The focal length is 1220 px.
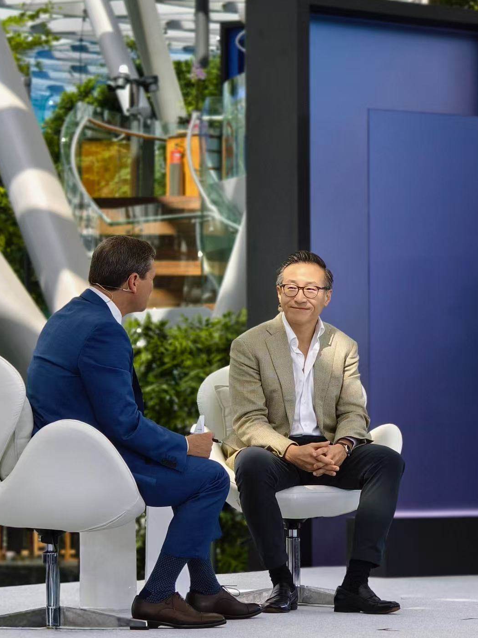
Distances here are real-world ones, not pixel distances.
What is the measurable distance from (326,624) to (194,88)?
22.1m

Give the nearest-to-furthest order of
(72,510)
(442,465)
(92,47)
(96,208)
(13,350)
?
(72,510) < (442,465) < (13,350) < (96,208) < (92,47)

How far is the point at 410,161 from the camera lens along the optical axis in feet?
19.7

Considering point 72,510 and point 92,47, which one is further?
point 92,47

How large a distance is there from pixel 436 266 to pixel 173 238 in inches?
250

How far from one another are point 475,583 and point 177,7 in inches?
1014

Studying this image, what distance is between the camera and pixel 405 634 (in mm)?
3551

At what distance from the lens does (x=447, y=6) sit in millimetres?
6386

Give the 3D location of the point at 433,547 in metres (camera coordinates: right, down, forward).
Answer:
(0.91, 1.08, 5.73)

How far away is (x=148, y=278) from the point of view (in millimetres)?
3774

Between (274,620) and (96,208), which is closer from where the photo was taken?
(274,620)

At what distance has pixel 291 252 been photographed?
19.0ft

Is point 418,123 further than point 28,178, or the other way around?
point 28,178

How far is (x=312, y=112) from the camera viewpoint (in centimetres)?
595

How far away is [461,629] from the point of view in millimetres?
3693

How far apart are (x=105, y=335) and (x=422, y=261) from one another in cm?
272

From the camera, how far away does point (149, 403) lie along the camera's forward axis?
7379 millimetres

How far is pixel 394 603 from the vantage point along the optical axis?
160 inches

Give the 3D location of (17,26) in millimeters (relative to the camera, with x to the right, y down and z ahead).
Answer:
(-4590, -6041, 25204)

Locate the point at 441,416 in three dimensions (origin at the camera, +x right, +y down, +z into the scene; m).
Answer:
(0.98, 0.47, 5.93)

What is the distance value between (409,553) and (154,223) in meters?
7.41

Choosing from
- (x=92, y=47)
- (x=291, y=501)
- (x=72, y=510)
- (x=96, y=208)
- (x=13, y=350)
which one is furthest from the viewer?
(x=92, y=47)

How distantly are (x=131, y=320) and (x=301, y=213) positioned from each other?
7.48 ft
